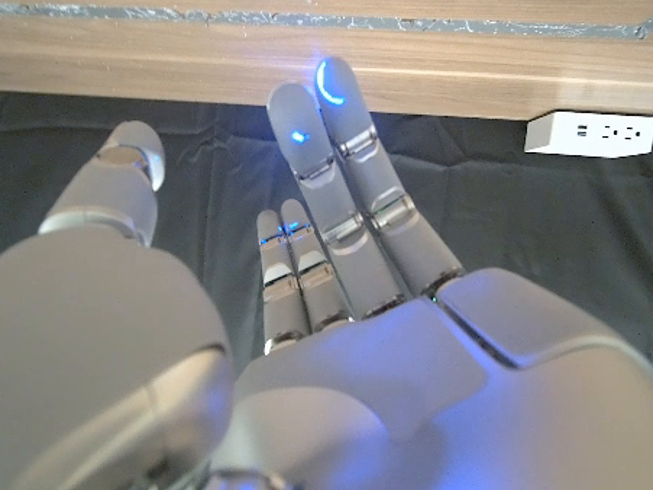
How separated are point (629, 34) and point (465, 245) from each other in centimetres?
31.5

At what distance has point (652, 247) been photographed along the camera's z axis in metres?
0.496

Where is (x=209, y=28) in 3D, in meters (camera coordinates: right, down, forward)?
(-0.107, -0.182, 0.297)

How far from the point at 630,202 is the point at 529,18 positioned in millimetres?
420

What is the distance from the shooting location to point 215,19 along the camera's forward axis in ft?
0.922

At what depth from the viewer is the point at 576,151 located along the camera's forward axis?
477mm

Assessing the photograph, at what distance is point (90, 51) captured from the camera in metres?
0.366

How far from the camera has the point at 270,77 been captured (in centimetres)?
40.9

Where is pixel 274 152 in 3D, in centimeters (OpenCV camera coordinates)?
(-8.7, -14.1, 54.2)

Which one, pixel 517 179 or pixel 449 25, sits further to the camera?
pixel 517 179

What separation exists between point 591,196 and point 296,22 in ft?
1.694

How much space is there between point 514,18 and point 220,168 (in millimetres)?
442

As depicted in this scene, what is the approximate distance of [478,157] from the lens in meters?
0.528

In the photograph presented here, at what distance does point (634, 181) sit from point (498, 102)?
0.267 meters

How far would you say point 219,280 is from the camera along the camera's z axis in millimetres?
559

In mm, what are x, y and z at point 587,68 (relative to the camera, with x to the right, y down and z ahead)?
(259, -161, 324)

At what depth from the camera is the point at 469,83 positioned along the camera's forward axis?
1.257 ft

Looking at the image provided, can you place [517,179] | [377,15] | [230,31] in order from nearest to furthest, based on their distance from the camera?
1. [377,15]
2. [230,31]
3. [517,179]

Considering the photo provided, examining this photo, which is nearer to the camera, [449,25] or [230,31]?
[449,25]

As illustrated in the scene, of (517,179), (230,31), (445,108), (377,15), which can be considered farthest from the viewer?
(517,179)

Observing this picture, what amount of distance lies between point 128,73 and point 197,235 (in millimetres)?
236

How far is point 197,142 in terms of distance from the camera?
0.548m

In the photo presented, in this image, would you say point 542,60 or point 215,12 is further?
point 542,60
